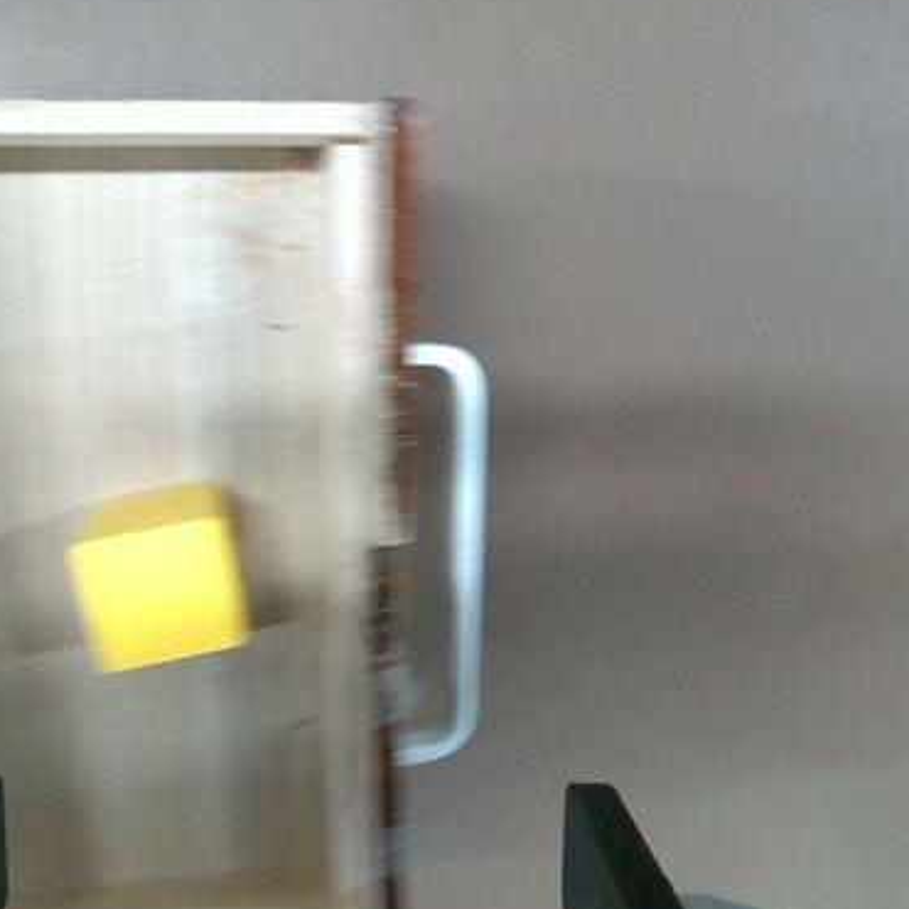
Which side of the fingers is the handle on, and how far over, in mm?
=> right 65 mm
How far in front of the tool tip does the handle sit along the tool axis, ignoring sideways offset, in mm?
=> 329 mm
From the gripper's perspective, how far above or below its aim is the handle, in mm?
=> up 76 mm
